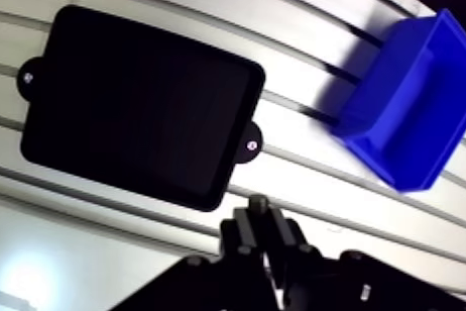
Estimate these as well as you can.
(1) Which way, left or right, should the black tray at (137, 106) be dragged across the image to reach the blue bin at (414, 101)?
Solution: right
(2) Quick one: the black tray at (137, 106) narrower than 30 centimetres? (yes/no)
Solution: Yes
